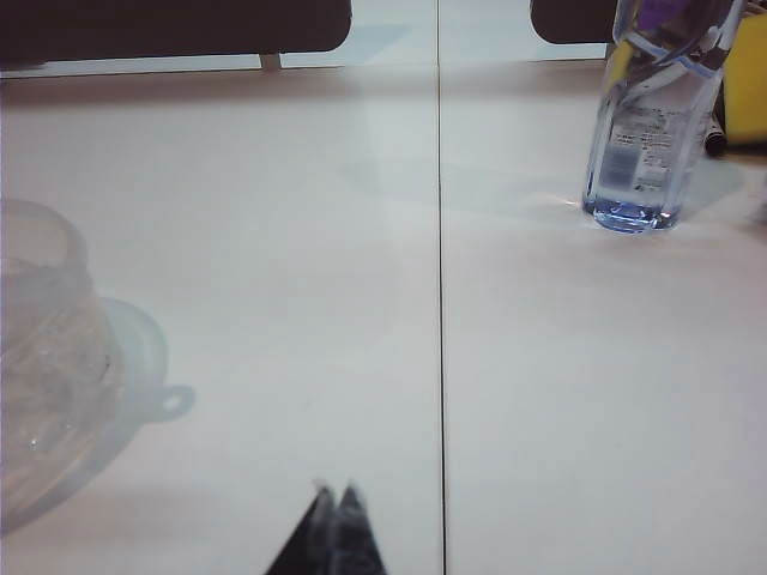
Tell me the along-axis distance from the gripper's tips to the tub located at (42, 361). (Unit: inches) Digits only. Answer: 4.2
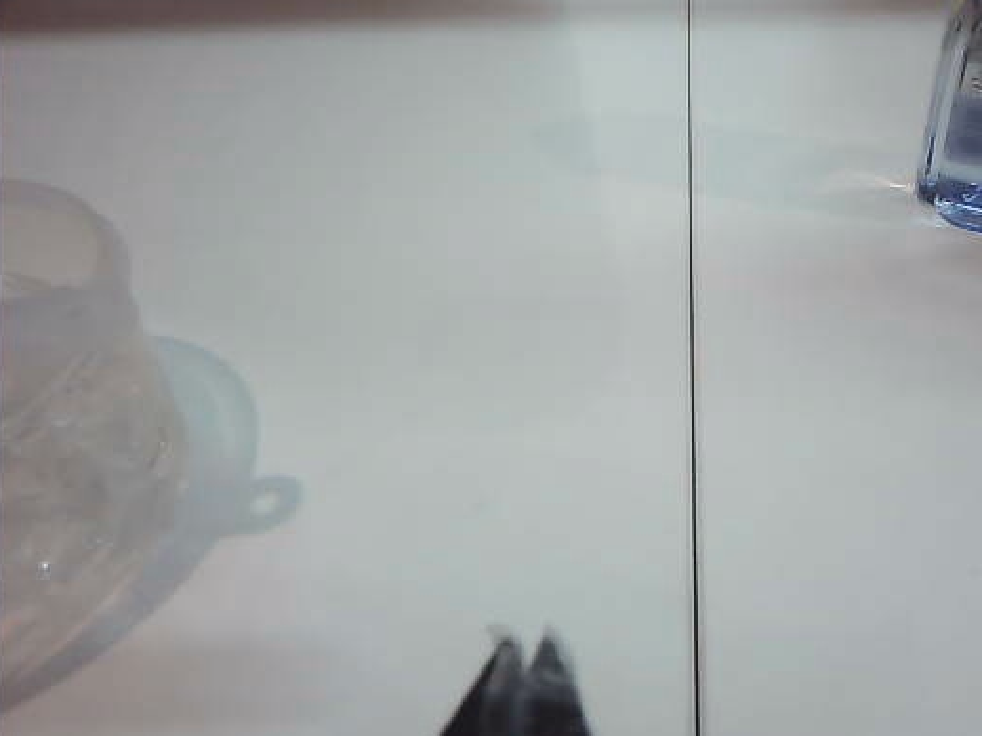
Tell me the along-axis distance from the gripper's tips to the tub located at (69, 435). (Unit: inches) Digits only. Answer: 4.3
